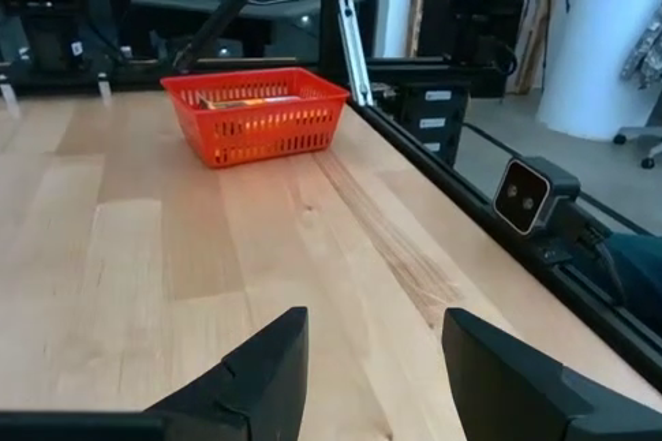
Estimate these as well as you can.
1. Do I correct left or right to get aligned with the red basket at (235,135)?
Going by the photo, left.
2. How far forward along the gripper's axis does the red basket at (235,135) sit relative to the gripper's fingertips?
0.362 metres in the pointing direction.
